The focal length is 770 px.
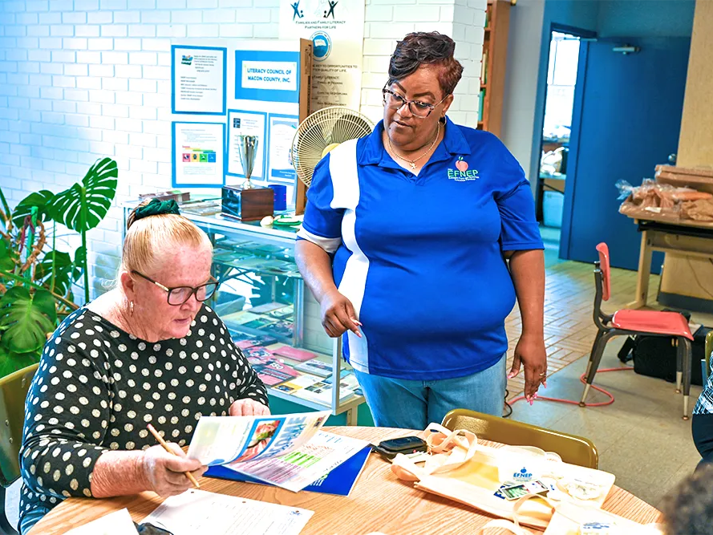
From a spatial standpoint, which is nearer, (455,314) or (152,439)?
(152,439)

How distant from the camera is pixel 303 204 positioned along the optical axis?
3.93 metres

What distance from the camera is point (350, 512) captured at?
158 centimetres

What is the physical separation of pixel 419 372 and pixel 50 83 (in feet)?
14.0

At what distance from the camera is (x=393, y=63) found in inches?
87.1

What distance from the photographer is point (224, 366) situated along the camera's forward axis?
1.96m

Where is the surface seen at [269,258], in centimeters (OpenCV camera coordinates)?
(-42, -4, 370)

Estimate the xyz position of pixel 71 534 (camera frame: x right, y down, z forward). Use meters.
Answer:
(-0.53, 0.50, 1.43)

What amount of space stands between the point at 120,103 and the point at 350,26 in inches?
74.9

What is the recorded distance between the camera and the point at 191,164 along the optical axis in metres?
4.33

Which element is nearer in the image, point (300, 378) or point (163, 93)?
point (300, 378)

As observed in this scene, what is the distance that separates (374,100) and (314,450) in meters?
2.33

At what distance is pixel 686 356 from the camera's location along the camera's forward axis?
439cm

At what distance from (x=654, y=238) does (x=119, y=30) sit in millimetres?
4527

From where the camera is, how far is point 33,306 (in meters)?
3.95

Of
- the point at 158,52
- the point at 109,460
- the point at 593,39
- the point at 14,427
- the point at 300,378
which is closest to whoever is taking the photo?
the point at 109,460

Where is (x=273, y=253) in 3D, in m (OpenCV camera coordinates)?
(-0.39, -0.07, 3.67)

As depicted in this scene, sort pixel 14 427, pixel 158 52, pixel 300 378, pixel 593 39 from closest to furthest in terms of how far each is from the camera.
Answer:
pixel 14 427 < pixel 300 378 < pixel 158 52 < pixel 593 39

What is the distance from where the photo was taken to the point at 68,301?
4433mm

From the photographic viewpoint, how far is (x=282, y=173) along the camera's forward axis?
4.05m

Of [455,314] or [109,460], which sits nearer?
[109,460]

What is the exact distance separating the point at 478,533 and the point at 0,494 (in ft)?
4.39

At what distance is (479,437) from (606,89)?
6.84 metres
